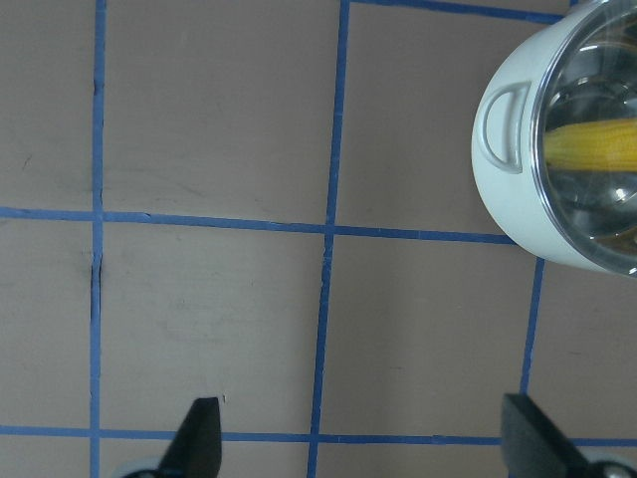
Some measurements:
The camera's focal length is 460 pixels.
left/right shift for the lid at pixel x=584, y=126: 23.0 cm to the right
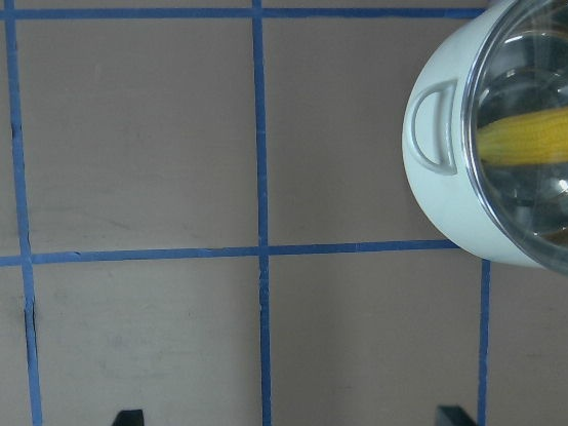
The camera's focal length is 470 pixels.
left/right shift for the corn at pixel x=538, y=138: 23.9 cm to the right
